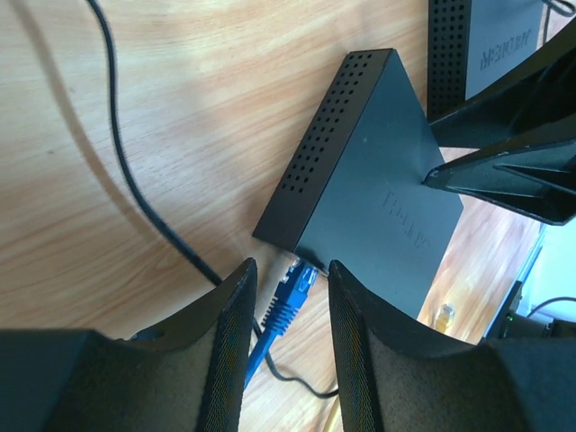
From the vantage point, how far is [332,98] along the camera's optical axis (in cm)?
15.9

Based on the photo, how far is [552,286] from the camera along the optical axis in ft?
2.798

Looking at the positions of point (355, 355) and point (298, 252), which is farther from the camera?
point (298, 252)

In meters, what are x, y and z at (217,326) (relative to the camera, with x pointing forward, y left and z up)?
(0.078, 0.017, -0.024)

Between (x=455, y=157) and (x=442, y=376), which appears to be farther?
(x=455, y=157)

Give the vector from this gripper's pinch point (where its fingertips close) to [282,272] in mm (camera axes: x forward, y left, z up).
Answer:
(23, 5, -6)

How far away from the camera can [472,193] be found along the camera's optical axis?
19.8cm

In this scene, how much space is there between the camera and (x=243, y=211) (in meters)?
0.145

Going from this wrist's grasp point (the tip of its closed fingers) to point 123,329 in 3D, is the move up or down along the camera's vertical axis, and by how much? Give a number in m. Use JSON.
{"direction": "down", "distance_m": 0.018}

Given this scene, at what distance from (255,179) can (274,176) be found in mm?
11

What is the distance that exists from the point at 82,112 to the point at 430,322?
35.7cm

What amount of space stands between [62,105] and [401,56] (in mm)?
177

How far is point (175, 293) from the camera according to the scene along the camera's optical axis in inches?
5.15

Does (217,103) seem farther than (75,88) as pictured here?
Yes

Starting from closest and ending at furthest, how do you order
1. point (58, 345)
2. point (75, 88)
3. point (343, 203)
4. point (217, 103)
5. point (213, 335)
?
1. point (58, 345)
2. point (213, 335)
3. point (75, 88)
4. point (217, 103)
5. point (343, 203)

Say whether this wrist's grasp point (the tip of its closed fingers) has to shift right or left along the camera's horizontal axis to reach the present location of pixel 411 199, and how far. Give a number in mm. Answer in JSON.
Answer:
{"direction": "right", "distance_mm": 67}

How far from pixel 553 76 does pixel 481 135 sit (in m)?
0.046

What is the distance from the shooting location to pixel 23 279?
9.4 centimetres

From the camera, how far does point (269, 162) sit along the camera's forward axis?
0.148m

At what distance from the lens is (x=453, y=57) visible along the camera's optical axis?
214 millimetres

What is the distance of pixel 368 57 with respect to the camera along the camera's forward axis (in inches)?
6.22

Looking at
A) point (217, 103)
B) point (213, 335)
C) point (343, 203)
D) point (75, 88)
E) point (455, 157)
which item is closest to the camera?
point (213, 335)

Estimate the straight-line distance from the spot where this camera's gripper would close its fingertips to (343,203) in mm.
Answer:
35

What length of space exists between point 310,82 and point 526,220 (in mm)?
605

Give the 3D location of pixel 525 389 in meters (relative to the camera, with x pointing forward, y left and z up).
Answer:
(0.030, -0.020, -0.015)

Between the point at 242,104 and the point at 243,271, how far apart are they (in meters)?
0.062

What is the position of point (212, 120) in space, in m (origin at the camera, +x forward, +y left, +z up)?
(0.124, 0.029, 0.035)
